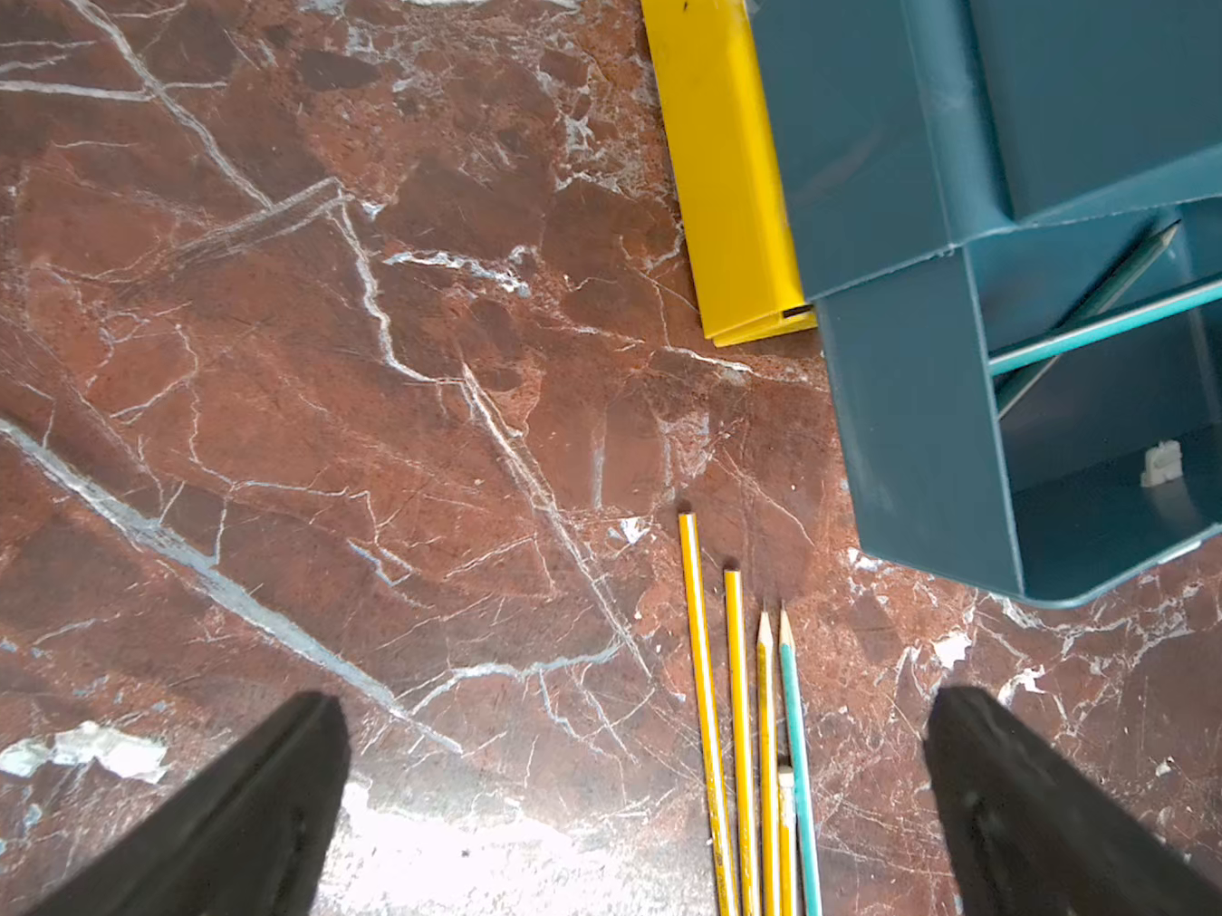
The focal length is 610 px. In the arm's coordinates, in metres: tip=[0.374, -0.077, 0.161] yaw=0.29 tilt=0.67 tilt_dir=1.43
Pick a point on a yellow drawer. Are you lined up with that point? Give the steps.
Yellow drawer: at (709, 117)
Going straight down, the gripper lands at: (510, 567)
Gap right in the image ≈ 0.059 m
Gap up in the image ≈ 0.152 m
Image right, in the arm's axes = (cos(yaw), sin(yaw)) = (cos(0.29), sin(0.29)) = (0.958, 0.286)
Image up, in the arm's axes = (-sin(yaw), cos(yaw)) = (-0.286, 0.958)
Move = gap right × image right + gap up × image up = 0.059 × (0.958, 0.286) + 0.152 × (-0.286, 0.958) = (0.013, 0.162) m
New position = tip + move = (0.374, -0.077) + (0.013, 0.162) = (0.387, 0.085) m
Distance to move = √(0.013² + 0.162²) = 0.163 m
Lined up (within 0.02 m)? 0.163 ≥ 0.02, so no
